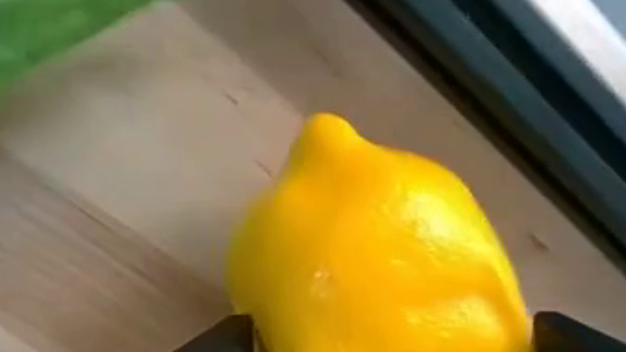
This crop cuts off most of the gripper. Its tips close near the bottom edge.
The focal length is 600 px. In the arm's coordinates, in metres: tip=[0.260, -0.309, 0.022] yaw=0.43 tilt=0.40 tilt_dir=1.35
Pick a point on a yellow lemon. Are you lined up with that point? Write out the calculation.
Yellow lemon: at (378, 308)
Spot straight below the gripper: (403, 335)
Error right in the picture: about -0.010 m
Error up in the picture: about 0.008 m
Picture right, in the arm's axes = (cos(yaw), sin(yaw)) = (cos(0.43), sin(0.43)) = (0.909, 0.417)
Picture up, in the arm's axes = (-sin(yaw), cos(yaw)) = (-0.417, 0.909)
Move = error right * picture right + error up * picture up = -0.010 * (0.909, 0.417) + 0.008 * (-0.417, 0.909) = (-0.012, 0.003) m
New position = tip + move = (0.260, -0.309) + (-0.012, 0.003) = (0.248, -0.306) m
Distance to move = sqrt((-0.012)^2 + 0.003^2) = 0.012 m
Lined up (within 0.02 m)? 0.012 < 0.02, so yes
